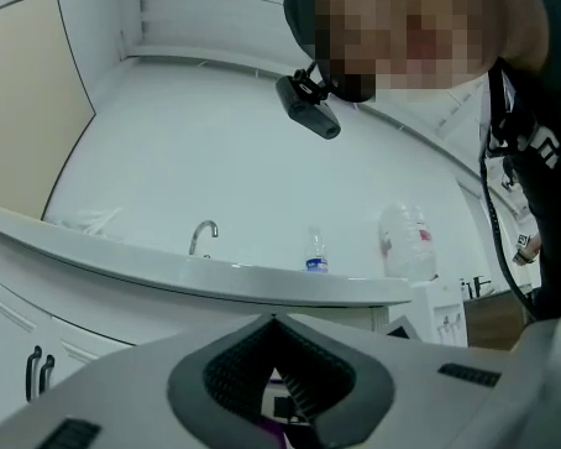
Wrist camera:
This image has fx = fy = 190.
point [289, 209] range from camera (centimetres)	103
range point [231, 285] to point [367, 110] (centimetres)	248
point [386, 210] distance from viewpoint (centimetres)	105
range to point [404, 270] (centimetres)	86
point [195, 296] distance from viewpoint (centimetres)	27
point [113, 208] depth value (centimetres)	73
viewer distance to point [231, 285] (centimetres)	25
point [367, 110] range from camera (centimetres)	193
